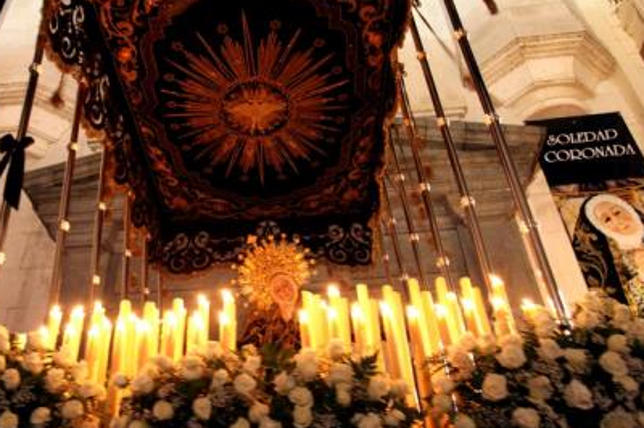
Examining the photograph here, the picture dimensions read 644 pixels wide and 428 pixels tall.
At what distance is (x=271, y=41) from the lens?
18.3ft

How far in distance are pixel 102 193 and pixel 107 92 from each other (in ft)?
3.18

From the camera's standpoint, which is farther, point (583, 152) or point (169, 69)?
point (583, 152)

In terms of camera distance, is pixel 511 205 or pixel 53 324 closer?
pixel 53 324

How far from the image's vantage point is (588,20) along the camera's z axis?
9418 mm

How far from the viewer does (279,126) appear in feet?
19.9

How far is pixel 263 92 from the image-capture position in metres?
5.81

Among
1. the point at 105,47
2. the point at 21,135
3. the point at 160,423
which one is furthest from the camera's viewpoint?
the point at 105,47

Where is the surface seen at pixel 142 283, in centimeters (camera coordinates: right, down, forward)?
(-167, 64, 574)

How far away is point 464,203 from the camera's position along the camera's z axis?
4.47m

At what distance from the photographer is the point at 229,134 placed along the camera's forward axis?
19.9 ft

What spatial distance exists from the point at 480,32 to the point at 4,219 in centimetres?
691

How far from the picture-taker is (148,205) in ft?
20.9

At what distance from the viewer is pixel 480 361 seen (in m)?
3.37

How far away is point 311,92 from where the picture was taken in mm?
5897

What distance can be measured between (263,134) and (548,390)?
3678 mm

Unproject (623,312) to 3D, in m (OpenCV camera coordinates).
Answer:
(1.51, 0.48, 3.51)

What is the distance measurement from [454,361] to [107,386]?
6.84ft

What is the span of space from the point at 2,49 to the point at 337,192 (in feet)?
18.4

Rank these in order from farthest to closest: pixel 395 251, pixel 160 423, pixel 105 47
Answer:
pixel 395 251, pixel 105 47, pixel 160 423

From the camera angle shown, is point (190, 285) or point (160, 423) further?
point (190, 285)

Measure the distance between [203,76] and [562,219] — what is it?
3981 mm

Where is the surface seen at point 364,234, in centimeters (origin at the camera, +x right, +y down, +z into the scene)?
(42, 19, 681)
